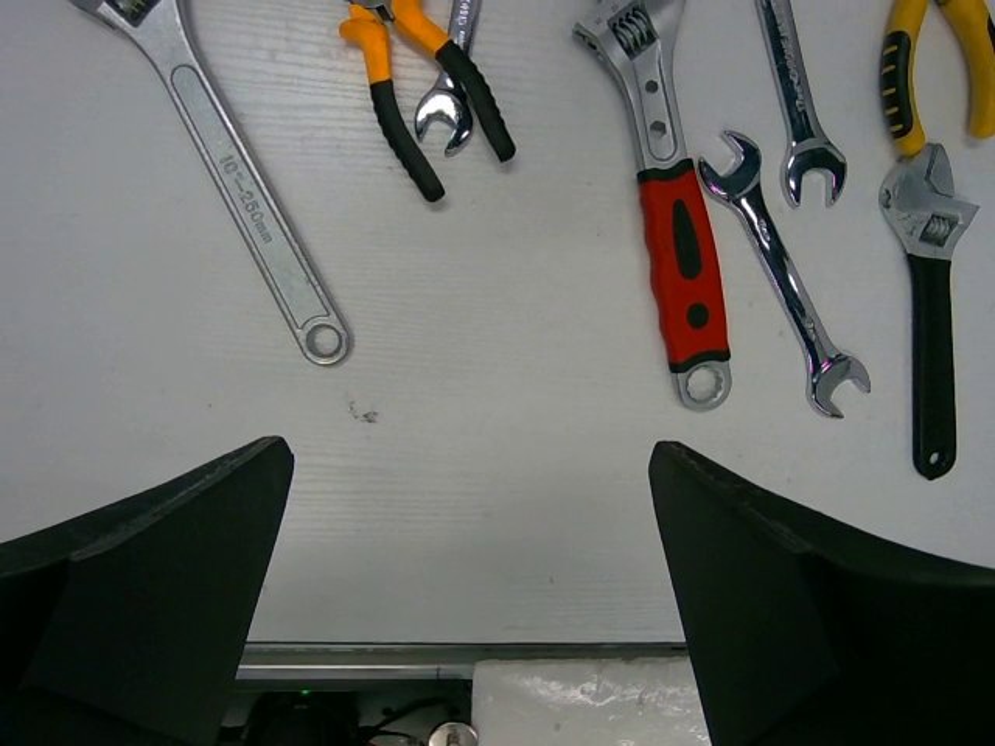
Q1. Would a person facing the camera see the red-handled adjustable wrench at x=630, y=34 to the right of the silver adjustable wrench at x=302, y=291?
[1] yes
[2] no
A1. [2] no

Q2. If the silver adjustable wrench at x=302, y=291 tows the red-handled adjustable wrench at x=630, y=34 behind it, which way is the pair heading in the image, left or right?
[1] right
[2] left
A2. [2] left

